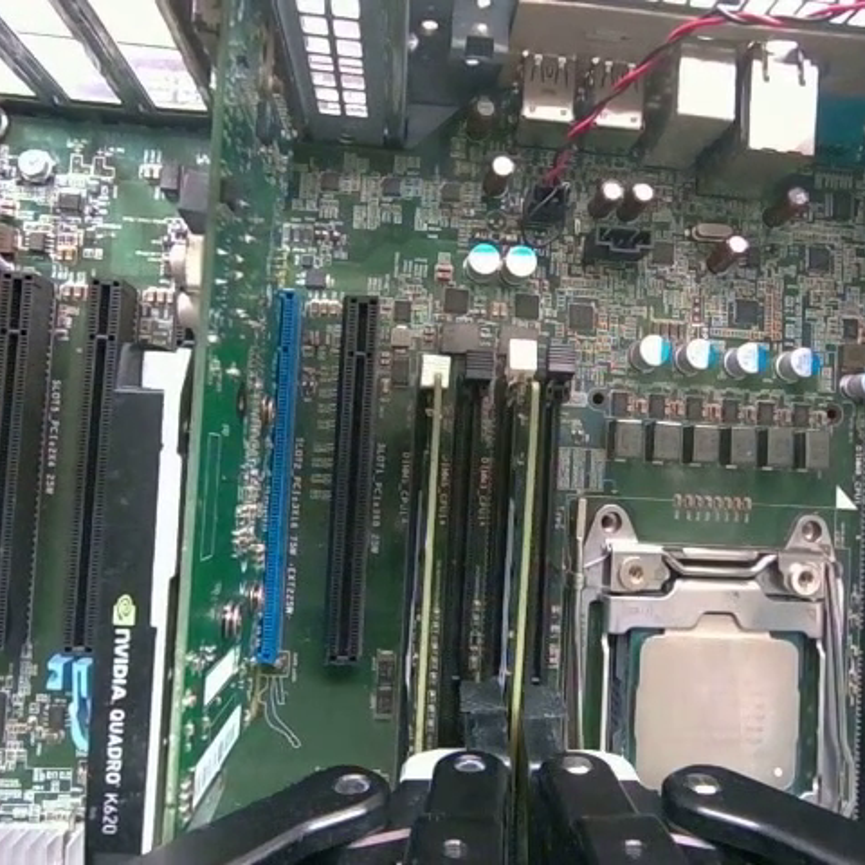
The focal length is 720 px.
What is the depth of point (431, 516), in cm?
16.8
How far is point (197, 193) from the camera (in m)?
0.122
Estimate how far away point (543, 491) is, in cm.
18.5
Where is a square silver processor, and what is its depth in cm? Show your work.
Pixel: (716, 692)
Endpoints: (635, 702), (799, 702)
Size in pixels = 799 - 635 = 164 px
Actual size: about 4.3 cm
Depth = focal length * actual size / size in pixels = 720 * 4.3 / 164 = 18.9 cm
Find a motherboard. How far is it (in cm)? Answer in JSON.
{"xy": [352, 455], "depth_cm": 18.0}
